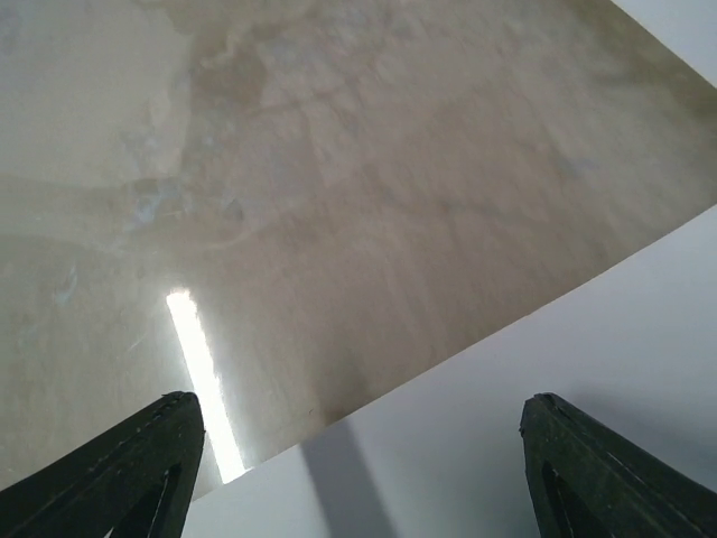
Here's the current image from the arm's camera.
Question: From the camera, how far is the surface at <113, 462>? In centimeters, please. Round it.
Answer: 6cm.

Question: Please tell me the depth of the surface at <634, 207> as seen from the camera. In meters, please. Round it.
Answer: 0.11m.

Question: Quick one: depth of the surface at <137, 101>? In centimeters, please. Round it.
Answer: 17cm.

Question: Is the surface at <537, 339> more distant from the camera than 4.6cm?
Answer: Yes.

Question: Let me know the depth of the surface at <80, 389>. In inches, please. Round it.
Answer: 6in.

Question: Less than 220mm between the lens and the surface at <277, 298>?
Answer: Yes.

